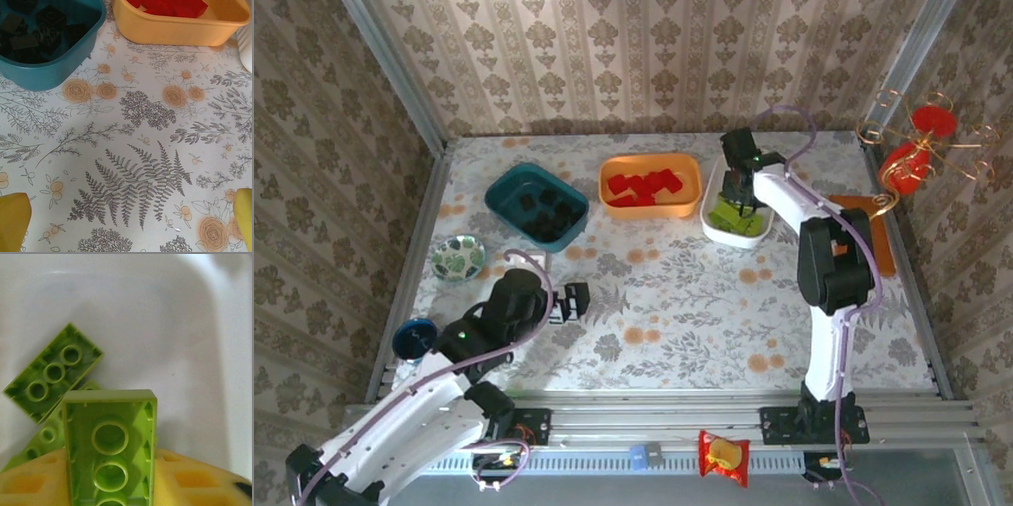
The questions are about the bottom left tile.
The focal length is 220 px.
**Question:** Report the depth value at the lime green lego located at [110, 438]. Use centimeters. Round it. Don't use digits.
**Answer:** Eight centimetres

